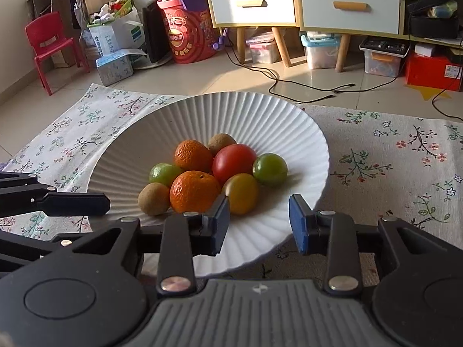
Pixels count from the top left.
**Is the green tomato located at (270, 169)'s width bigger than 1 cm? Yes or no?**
yes

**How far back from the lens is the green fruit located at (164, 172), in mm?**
about 223 mm

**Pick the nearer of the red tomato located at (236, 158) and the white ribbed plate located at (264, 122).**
the red tomato

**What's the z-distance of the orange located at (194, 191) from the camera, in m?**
about 0.197 m

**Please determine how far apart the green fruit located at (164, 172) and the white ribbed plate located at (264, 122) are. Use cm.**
about 10.6 cm

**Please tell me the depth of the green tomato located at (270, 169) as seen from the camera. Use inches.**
about 8.2 in

